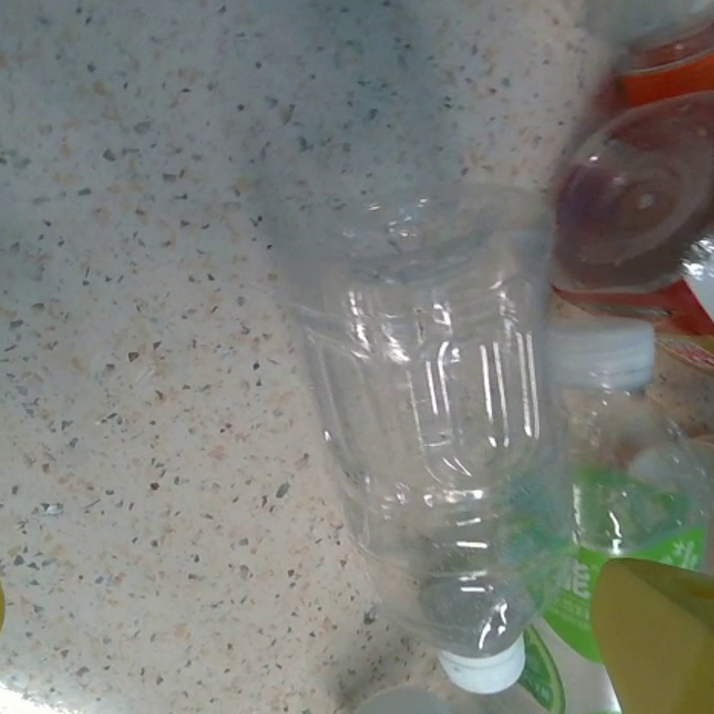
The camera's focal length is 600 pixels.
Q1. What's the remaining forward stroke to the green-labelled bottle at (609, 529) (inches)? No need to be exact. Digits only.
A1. 3

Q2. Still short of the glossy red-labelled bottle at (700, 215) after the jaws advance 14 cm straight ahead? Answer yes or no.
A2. No

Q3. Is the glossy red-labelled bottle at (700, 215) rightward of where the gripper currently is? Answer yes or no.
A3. Yes

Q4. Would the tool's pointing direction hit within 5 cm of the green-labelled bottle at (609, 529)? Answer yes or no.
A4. No

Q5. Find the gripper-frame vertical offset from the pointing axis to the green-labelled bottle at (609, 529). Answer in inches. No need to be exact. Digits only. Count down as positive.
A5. 2

